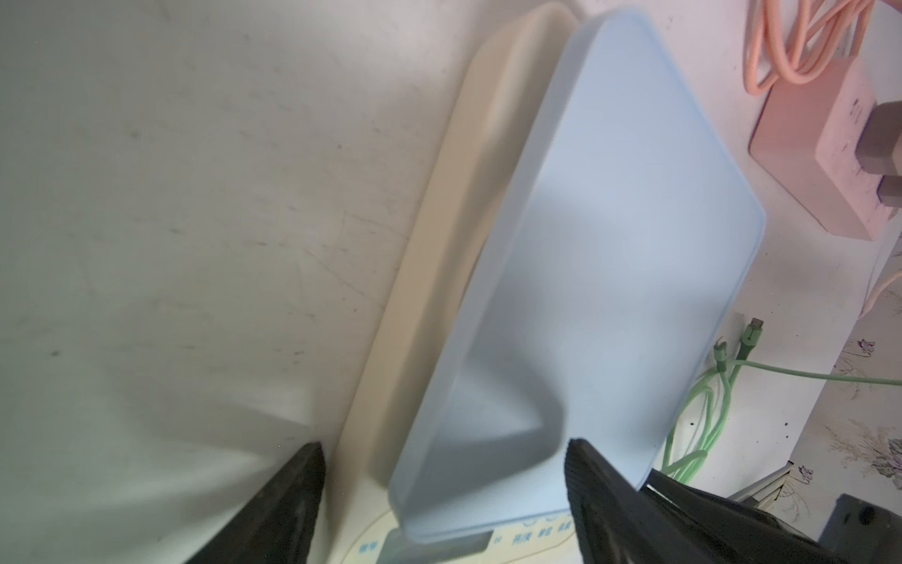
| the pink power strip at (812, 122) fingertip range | 223 mm |
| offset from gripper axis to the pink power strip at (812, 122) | right: 178 mm and up: 82 mm |
